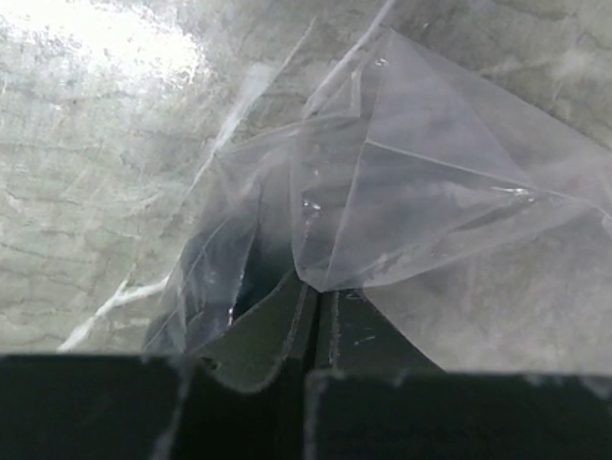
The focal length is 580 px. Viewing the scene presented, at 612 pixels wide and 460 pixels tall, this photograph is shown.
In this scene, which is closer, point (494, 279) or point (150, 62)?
point (150, 62)

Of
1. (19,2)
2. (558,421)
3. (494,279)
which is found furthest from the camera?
(494,279)

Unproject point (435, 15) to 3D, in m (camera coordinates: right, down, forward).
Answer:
(0.028, -0.046, 0.119)

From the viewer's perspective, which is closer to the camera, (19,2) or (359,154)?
(19,2)

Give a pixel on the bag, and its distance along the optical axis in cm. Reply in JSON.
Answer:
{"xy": [441, 175], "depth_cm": 14.2}

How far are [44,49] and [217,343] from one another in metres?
0.078

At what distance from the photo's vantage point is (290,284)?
0.375ft

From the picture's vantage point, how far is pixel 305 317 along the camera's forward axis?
0.098 metres

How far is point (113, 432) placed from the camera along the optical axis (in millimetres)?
32

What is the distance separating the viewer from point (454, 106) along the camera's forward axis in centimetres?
13.2

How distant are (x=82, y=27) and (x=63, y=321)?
0.272 feet

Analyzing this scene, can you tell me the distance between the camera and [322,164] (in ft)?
0.457

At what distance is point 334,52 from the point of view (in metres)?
0.124

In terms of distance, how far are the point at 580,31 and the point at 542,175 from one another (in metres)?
0.037

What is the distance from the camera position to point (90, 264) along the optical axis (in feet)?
0.506

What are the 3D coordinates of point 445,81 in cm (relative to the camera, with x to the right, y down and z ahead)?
(3.2, -3.4, 12.8)

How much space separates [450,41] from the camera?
0.123 meters

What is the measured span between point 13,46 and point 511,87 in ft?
0.359
